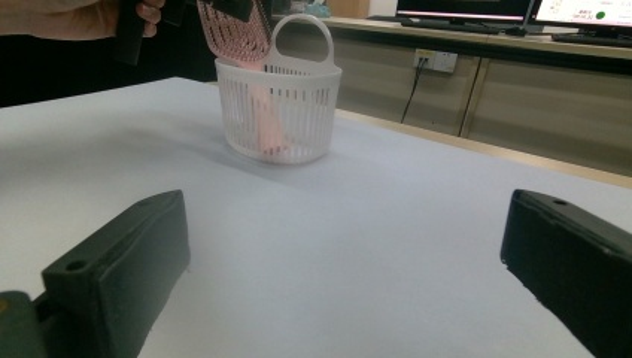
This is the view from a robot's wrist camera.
I'd like the distance from the camera to the point at (18, 137). Measure in millimeters. Number only.
=> 372
Given the point at (497, 296) and the point at (388, 227), return the one closer to the camera.
=> point at (497, 296)
Which is further off, the point at (595, 243) or the point at (398, 133)?
=> point at (398, 133)
Distance between the point at (388, 227) and the point at (398, 133) please
Measure in millimeters. Number only.
=> 217
What's the range from the camera to the point at (39, 127), in millimeters? Number only.
=> 403
quick q: the point at (610, 181) under 700 mm from the cam?
=> Yes
I'm wondering how far the point at (595, 243) is from the point at (18, 137). Measure in millimeters. Number only.
=> 507
